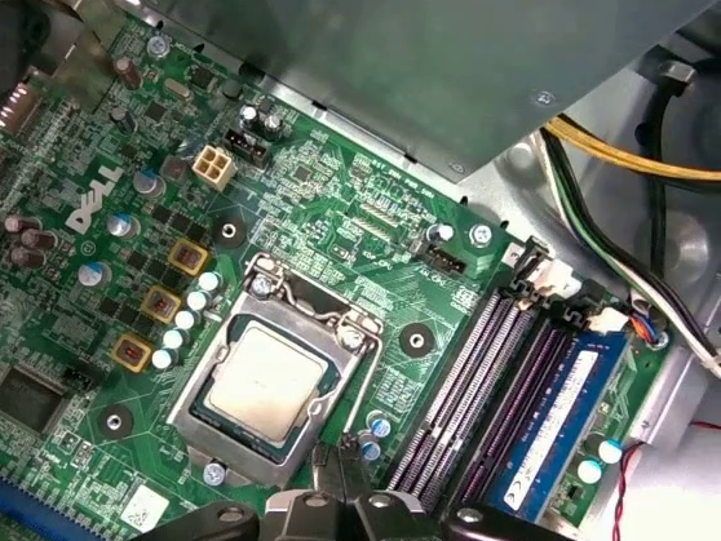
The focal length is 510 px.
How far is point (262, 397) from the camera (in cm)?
16.9
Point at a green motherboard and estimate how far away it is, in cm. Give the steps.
Pixel: (323, 207)
Edge pixels: (69, 516), (301, 113)
Apparent span = √((301 - 69)² + (516 - 113)²) = 465 px
Physical span ≈ 15.9 cm
Distance from the camera = focal length × physical span / apparent span = 510 × 15.9 / 465 = 17.4 cm
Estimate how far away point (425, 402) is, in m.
0.175
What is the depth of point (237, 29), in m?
0.170
